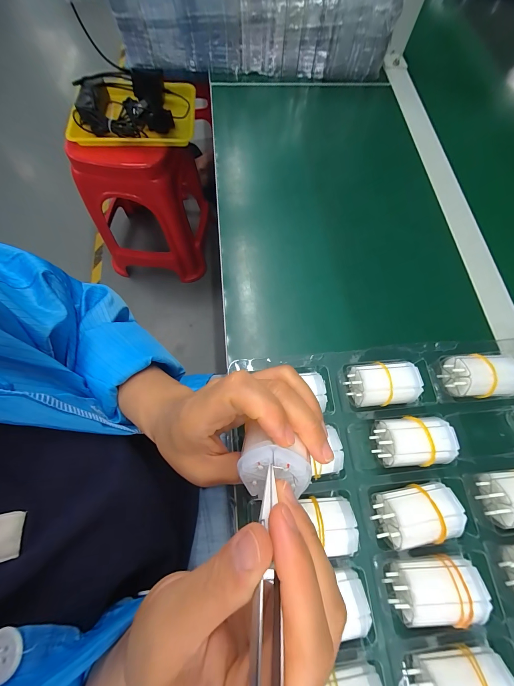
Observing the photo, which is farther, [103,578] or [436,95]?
[436,95]

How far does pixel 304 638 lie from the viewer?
0.09 meters

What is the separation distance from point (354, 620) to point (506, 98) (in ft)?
4.55

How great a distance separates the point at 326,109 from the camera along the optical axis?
443 mm

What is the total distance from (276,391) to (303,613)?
8.6 centimetres

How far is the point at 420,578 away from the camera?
7.90 inches

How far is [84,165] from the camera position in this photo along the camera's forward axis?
24.73 inches

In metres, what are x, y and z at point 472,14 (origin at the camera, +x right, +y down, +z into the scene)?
(0.562, -0.857, 0.717)

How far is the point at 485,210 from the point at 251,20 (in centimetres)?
116.6

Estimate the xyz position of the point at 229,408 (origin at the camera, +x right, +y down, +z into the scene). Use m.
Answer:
(-0.014, 0.034, 0.143)

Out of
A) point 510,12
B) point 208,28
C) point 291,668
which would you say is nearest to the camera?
point 291,668

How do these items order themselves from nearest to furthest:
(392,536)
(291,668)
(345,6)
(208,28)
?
(291,668) < (392,536) < (208,28) < (345,6)

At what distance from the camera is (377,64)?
0.43 m

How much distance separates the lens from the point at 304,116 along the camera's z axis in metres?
0.45

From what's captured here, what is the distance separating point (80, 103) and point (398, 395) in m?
0.83

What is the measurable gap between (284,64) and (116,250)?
66.7 cm

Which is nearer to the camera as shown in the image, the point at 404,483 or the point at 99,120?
the point at 404,483

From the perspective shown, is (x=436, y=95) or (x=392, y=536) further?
(x=436, y=95)

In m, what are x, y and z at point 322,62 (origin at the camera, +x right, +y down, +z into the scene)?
(0.097, -0.415, 0.408)

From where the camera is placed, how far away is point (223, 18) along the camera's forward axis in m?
0.31

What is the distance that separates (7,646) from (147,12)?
0.52 m

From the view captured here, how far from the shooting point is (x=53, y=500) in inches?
7.09

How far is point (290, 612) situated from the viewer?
3.70 inches
